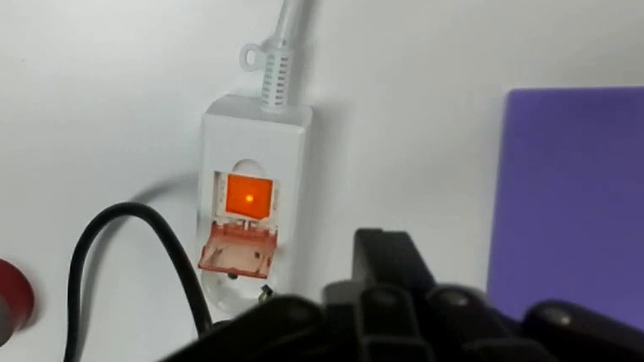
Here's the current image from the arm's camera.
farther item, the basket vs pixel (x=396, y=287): no basket in view
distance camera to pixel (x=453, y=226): 331 millimeters
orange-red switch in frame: yes
